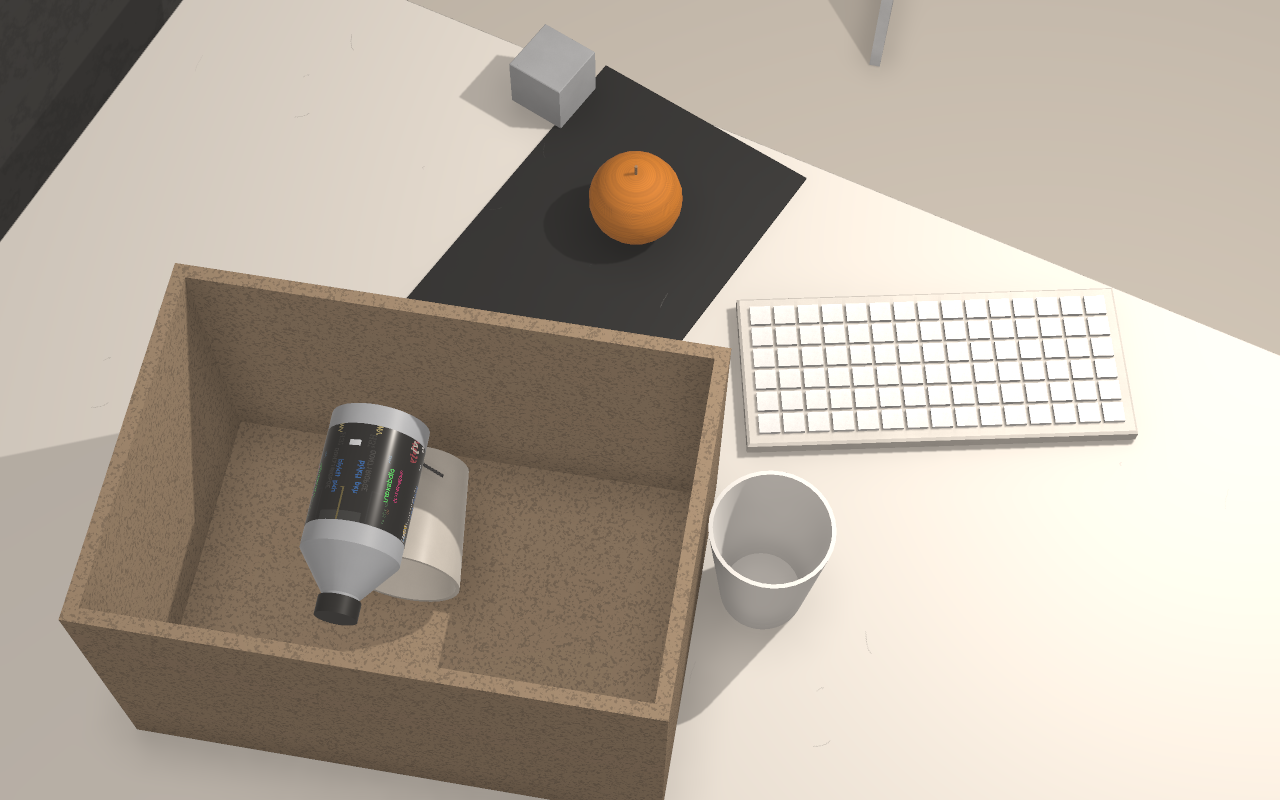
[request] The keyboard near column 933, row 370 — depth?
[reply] Roughly 1.51 m.
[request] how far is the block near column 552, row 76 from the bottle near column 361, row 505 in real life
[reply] Roughly 0.46 m.
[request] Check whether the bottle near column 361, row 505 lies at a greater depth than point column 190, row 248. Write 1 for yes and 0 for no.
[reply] 0
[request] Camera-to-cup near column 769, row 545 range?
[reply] Roughly 1.44 m.
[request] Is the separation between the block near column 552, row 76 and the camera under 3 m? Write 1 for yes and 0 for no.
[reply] 1
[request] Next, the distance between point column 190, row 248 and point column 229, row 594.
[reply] Roughly 0.31 m.
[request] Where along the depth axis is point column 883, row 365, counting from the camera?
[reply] Roughly 1.52 m.
